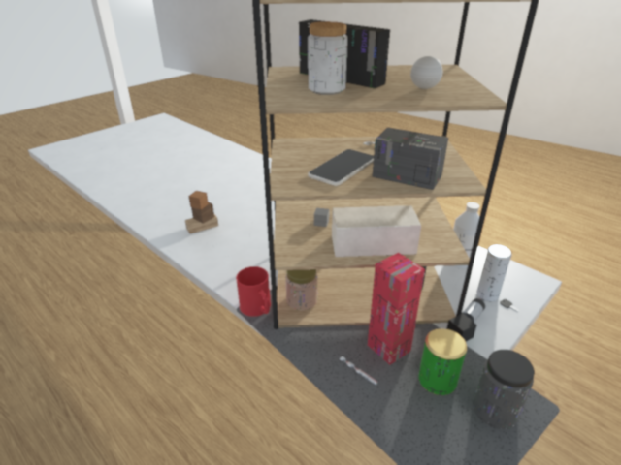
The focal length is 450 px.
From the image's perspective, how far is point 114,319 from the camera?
1.956 metres

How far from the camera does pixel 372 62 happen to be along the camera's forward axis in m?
0.816

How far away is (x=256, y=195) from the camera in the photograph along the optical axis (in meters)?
1.534

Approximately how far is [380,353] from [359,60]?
0.580 m

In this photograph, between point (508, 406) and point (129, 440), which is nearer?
point (508, 406)

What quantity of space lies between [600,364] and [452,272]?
1017 mm

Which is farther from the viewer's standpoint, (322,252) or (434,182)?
(322,252)

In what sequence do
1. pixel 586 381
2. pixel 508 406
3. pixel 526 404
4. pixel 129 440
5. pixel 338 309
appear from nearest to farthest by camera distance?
pixel 508 406 < pixel 526 404 < pixel 338 309 < pixel 129 440 < pixel 586 381

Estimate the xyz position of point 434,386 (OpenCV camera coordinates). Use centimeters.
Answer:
(23.3, 29.0, 85.2)

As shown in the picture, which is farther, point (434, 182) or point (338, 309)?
point (338, 309)

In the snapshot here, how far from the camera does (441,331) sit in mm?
854

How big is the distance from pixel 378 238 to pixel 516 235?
1847mm

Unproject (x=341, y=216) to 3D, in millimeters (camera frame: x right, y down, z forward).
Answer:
(64, -34, 946)

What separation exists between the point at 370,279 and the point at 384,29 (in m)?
0.589

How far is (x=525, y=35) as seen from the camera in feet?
2.262

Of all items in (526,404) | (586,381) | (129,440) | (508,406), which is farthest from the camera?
(586,381)

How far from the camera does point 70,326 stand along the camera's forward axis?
1.918 metres

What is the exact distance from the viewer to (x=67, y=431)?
1514 mm

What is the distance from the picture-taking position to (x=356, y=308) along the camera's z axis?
1.055 meters

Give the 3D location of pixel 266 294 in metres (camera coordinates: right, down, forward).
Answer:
(-0.101, 0.143, 1.032)

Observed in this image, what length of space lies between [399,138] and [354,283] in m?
0.417

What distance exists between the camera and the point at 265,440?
4.874ft

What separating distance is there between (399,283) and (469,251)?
436 millimetres
